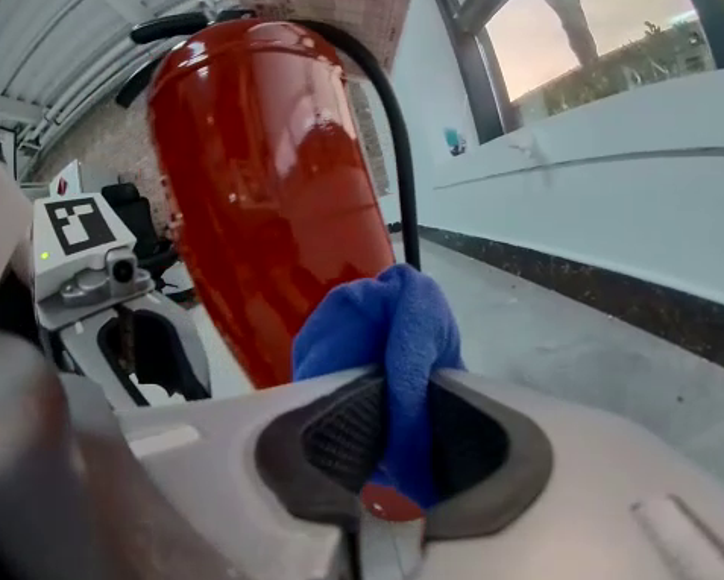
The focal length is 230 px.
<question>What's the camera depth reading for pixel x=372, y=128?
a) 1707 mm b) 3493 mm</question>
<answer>a)</answer>
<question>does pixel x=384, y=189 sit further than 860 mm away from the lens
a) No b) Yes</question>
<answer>b)</answer>
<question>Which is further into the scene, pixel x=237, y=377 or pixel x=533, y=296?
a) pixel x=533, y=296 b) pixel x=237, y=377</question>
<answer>b)</answer>
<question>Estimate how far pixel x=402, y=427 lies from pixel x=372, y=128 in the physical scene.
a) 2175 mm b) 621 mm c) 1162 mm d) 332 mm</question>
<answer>a)</answer>
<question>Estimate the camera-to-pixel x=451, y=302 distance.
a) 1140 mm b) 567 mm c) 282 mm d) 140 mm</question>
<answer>b)</answer>
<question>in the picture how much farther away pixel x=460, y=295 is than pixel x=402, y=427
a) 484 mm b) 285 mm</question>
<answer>a)</answer>
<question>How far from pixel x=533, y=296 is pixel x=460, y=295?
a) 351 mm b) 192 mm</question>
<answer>b)</answer>
